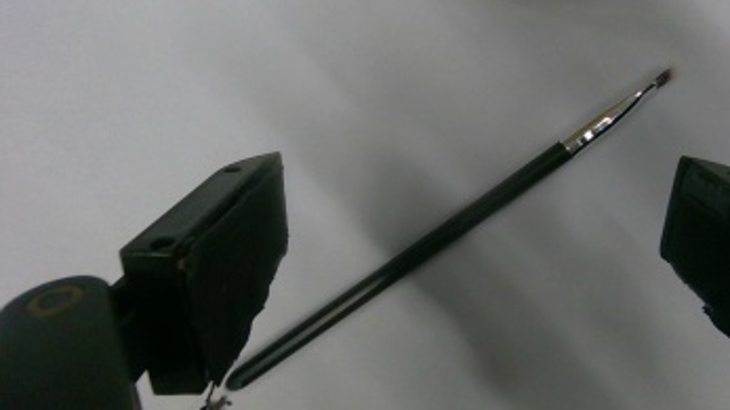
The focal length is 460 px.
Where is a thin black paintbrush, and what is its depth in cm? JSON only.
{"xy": [564, 152], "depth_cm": 12.5}
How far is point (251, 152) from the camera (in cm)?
12.9
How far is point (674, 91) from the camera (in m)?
0.124
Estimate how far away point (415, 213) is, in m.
0.128
